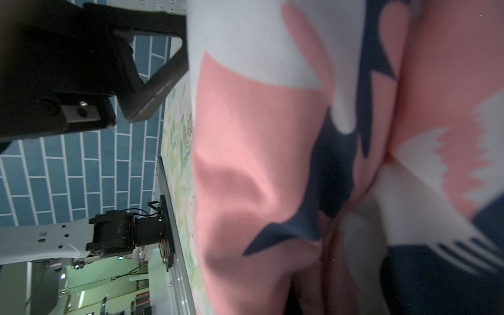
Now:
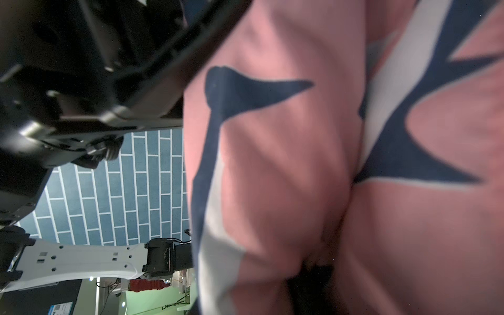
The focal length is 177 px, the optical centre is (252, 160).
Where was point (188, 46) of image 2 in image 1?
moved
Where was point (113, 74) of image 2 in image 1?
moved
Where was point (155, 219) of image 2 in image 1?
[107, 191]
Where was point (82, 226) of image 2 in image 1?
out of view
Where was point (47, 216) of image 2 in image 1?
out of view
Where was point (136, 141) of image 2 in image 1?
hidden
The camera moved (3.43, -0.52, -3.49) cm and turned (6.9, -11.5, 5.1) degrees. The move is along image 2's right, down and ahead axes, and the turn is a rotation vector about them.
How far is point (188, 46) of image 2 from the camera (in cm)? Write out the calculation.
In image 1: it moved, so can't triangulate
Depth ≈ 5.8 cm
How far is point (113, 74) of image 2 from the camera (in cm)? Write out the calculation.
In image 1: it moved, so can't triangulate
Depth ≈ 6.3 cm
